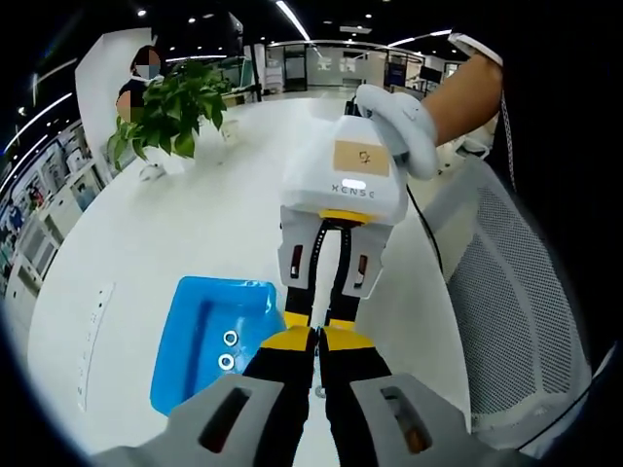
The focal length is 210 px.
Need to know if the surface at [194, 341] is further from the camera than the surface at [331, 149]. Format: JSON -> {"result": true}
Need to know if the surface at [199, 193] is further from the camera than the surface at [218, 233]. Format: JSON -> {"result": true}
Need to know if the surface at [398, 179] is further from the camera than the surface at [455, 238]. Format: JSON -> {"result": false}
